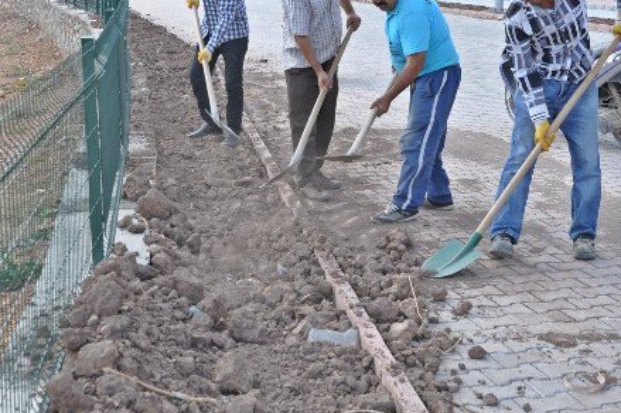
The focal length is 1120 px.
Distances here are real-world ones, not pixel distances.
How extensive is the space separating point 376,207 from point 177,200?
143cm

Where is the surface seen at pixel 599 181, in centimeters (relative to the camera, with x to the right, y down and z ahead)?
(163, -14, 632)

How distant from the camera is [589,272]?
6.19 meters

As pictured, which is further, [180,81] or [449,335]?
[180,81]

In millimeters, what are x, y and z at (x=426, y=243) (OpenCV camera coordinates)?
(702, 226, 6773)

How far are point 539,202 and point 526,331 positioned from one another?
97.1 inches

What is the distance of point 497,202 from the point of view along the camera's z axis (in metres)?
6.03

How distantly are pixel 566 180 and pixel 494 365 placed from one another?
11.9ft

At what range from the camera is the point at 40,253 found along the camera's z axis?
481cm

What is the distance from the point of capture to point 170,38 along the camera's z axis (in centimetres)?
1862

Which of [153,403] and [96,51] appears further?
[96,51]

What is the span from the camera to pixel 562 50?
20.2 ft

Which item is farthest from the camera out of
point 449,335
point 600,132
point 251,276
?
point 600,132

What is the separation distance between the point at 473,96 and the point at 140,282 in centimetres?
709

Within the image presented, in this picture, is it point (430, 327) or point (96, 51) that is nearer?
point (430, 327)

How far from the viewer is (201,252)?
6892mm

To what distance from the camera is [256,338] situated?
5.41 meters

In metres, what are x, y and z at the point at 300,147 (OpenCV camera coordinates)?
(-0.07, -0.41, 7.79)

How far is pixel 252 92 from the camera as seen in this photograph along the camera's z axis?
12.7m

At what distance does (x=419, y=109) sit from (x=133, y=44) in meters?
11.4

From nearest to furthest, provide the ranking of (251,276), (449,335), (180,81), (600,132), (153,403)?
(153,403) < (449,335) < (251,276) < (600,132) < (180,81)

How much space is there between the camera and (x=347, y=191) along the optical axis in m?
8.08

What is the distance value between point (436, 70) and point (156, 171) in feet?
8.66
